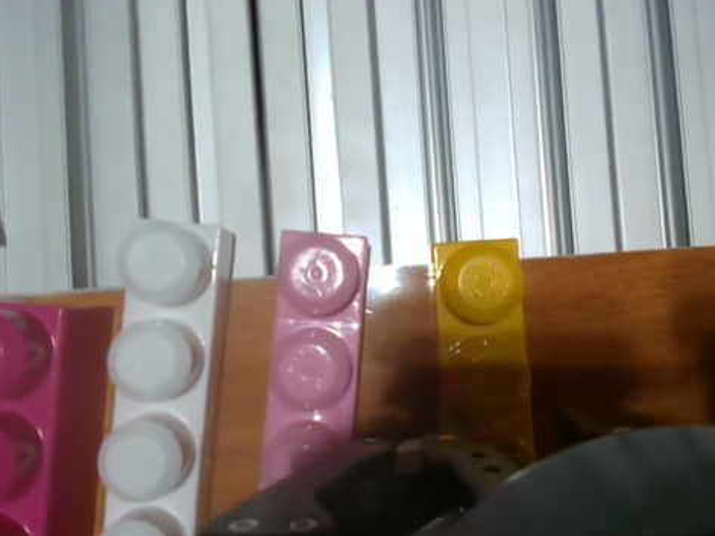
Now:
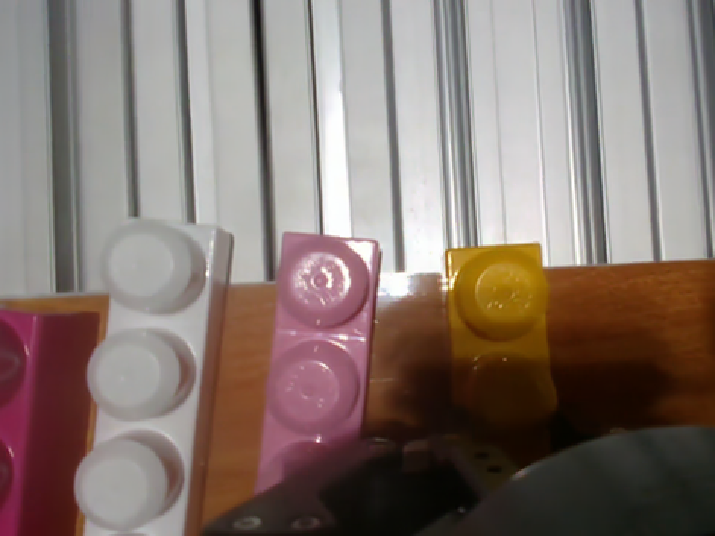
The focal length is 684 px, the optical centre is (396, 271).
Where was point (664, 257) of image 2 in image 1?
[625, 246]
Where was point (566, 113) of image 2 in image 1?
[537, 116]
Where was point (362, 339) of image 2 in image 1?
[354, 326]
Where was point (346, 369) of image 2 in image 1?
[341, 353]
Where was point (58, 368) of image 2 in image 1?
[80, 356]
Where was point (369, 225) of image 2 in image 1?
[359, 222]
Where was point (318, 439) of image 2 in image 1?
[316, 417]
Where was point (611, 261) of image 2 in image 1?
[577, 251]
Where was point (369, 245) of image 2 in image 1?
[359, 240]
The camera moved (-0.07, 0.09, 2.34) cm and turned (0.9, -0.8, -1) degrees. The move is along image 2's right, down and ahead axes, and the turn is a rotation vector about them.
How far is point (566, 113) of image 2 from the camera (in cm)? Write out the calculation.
Match in image 1: (537, 116)
Lens distortion: small
With the camera's turn undone = (537, 116) rotated by (-0.9, 0.8, 1) degrees = (549, 129)
Shift in x = 549 - 566 = -17 px
Pixels from centre = 549 - 396 = 153 px
Depth = (focal length · move right - pixels from centre · move ahead) / shift = (684 · (-0.07) - 153 · 2.34) / (-17) = (-47.88 - 358.02) / (-17) = -405.9 / (-17) = 23.9 cm
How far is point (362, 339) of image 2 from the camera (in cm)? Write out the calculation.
Match in image 1: (354, 326)
Lens distortion: small
With the camera's turn undone = (354, 326) rotated by (-0.9, 0.8, 1) degrees = (362, 336)
Shift in y = 336 - 339 = -3 px, too small to triangulate
Depth ≈ 21.7 cm
